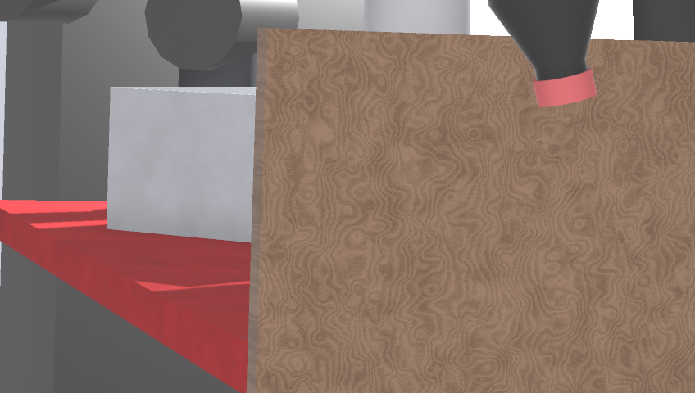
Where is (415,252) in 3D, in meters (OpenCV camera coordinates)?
(0.037, 0.030, 1.399)

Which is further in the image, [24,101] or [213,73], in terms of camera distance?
[24,101]

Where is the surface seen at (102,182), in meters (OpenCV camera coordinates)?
(-0.375, -0.021, 3.965)

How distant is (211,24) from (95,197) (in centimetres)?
162.1

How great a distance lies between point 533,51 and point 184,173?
2.951 feet

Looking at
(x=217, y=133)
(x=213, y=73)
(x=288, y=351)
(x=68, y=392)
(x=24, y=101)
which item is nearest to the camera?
(x=288, y=351)

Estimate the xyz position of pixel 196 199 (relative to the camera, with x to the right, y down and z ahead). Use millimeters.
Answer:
(-125, 2, 2143)

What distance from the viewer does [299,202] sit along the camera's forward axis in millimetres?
1380

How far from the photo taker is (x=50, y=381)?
3995mm

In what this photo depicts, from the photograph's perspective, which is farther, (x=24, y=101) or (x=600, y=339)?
(x=24, y=101)

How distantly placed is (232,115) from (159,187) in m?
0.10

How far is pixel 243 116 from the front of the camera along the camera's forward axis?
211.2 cm

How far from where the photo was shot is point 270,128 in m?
1.37

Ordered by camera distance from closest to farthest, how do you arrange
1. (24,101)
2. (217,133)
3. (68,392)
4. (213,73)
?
(217,133) → (213,73) → (68,392) → (24,101)

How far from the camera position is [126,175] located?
7.172 ft

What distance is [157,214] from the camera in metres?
2.17

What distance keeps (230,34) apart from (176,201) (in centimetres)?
25.9

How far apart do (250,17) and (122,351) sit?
1.69 metres

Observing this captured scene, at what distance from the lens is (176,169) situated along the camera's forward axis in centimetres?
215.4

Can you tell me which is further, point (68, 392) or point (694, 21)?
point (68, 392)

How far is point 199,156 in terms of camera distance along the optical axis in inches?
84.25

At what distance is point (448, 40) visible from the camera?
139.5 cm

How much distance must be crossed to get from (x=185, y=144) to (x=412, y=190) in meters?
0.77
